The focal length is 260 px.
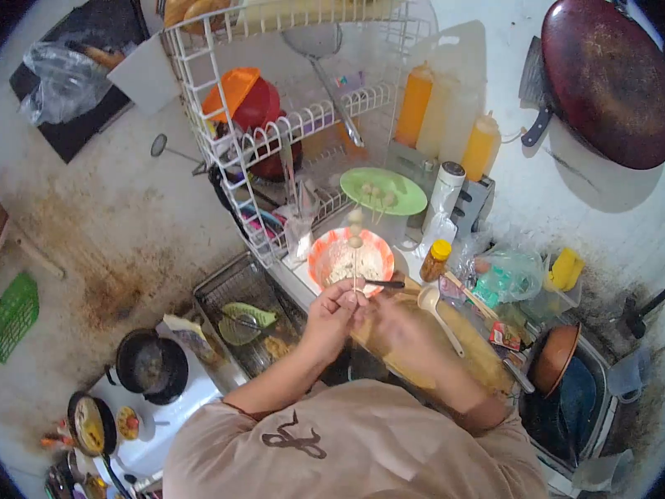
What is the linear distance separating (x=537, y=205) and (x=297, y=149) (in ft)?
2.133

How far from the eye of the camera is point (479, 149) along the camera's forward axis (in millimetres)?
496

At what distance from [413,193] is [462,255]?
20.6 centimetres

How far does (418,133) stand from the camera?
58.3 cm

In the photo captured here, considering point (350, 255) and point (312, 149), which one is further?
point (312, 149)

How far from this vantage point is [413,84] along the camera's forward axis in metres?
0.494

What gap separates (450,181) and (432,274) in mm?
217

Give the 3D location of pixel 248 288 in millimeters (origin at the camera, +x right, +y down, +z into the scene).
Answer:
(-297, 137, 857)

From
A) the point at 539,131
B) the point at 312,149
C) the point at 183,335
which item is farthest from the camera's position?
the point at 312,149

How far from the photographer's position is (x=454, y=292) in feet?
1.845

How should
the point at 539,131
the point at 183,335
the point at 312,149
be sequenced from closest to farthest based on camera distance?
the point at 539,131, the point at 183,335, the point at 312,149

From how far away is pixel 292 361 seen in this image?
0.307 m

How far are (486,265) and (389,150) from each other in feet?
1.349

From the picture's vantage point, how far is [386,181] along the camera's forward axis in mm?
598

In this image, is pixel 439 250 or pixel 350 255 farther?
pixel 350 255

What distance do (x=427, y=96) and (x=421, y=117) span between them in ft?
0.216

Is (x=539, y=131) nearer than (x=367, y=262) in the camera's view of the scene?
Yes

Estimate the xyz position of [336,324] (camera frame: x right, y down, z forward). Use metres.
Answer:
(0.005, 0.097, 0.321)

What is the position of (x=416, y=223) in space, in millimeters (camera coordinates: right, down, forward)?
(245, -78, 719)

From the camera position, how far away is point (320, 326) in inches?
12.50

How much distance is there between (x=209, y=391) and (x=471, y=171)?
2.933 ft

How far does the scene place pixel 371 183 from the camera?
57.2 centimetres

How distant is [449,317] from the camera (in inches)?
20.51
